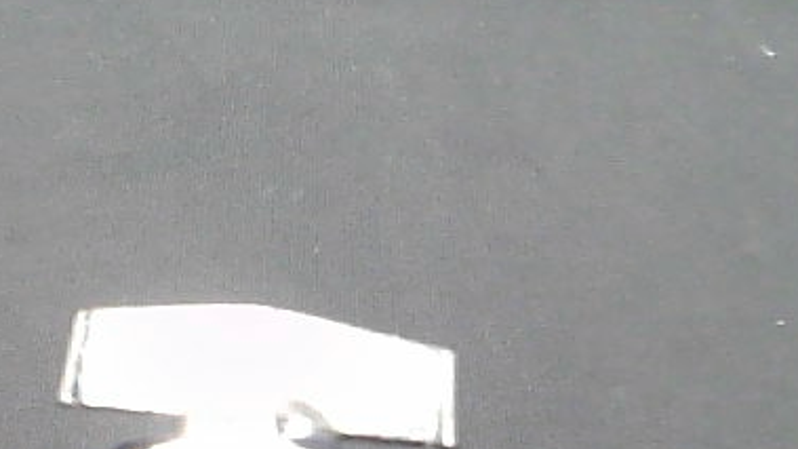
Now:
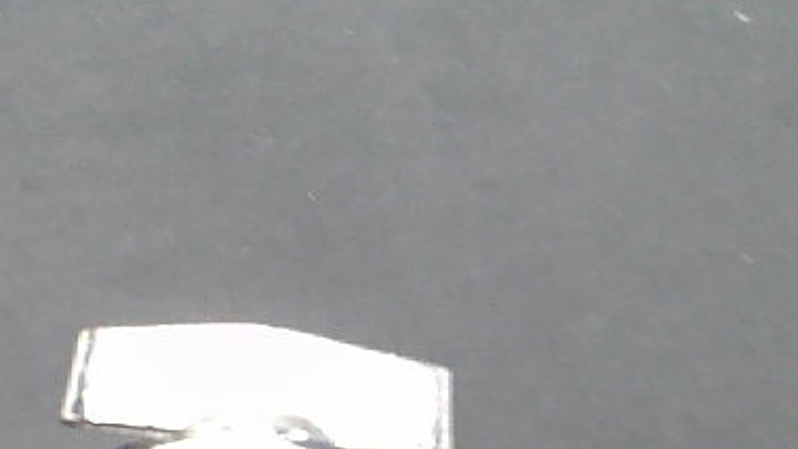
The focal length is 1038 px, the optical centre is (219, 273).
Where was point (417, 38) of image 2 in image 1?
[426, 74]
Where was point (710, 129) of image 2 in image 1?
[736, 175]
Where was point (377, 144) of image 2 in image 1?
[384, 190]
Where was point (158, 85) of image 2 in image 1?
[153, 125]
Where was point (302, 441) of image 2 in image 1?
moved
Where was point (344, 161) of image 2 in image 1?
[348, 209]
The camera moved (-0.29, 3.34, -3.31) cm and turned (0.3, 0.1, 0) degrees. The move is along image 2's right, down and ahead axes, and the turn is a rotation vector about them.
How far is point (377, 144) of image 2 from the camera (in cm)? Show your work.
Same point in image 1: (384, 190)
Lens distortion: small
With the camera's turn undone = (384, 190) rotated by (-0.3, -0.1, 0) degrees = (382, 195)
Shift in y = 195 − 144 = 51 px
Pixels from centre = 195 − 273 = -78 px
Depth = (focal length × move down − pixels from centre × move ahead) / shift = (1038 × 3.34 − (-78) × (-3.31)) / 51 = (3466.92 − 258.18) / 51 = 3208.74 / 51 = 62.9 cm
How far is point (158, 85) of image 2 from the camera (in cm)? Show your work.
Same point in image 1: (153, 125)
Lens distortion: small
With the camera's turn undone = (153, 125) rotated by (-0.3, -0.1, 0) degrees = (151, 131)
Shift in y = 131 − 85 = 46 px
Pixels from centre = 131 − 273 = -142 px
Depth = (focal length × move down − pixels from centre × move ahead) / shift = (1038 × 3.34 − (-142) × (-3.31)) / 46 = (3466.92 − 470.02) / 46 = 2996.9 / 46 = 65.2 cm
